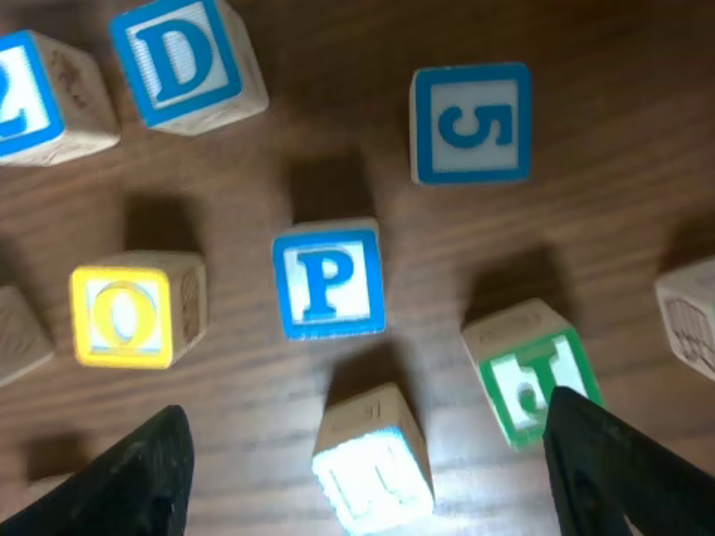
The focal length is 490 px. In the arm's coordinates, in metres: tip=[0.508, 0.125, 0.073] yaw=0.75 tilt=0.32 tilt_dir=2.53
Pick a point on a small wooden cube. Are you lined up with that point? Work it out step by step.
Small wooden cube: pixel (140, 297)
Going straight down, the gripper lands at: (371, 339)
Gap right in the image ≈ -0.066 m
Gap up in the image ≈ 0.020 m
Image right, in the arm's axes = (cos(yaw), sin(yaw)) = (cos(0.75), sin(0.75)) = (0.732, 0.682)
Image up, in the arm's axes = (-sin(yaw), cos(yaw)) = (-0.682, 0.732)
Move = gap right × image right + gap up × image up = -0.066 × (0.732, 0.682) + 0.020 × (-0.682, 0.732) = (-0.062, -0.030) m
Goal = tip + move = (0.508, 0.125) + (-0.062, -0.030) = (0.446, 0.095) m
Length of the move = √((-0.062)² + (-0.030)²) = 0.069 m
Lined up (within 0.02 m)? 0.069 ≥ 0.02, so no
